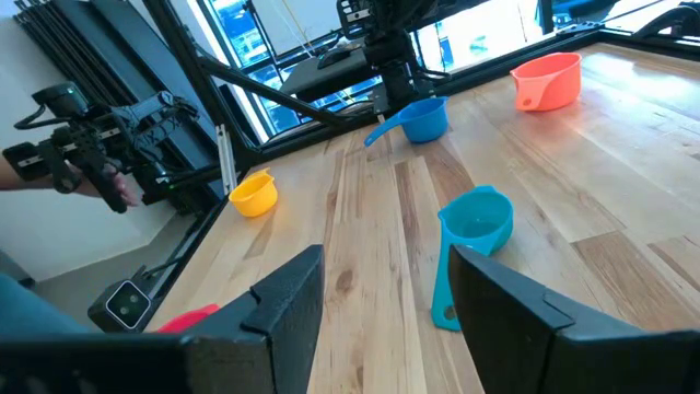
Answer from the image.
(1) Tell me the distance between the camera and the blue plastic cup at (475, 217).
Solution: Roughly 0.326 metres
(2) how far left-right is the blue plastic cup at (475, 217) relative to the hand
Solution: Right by 0.098 metres
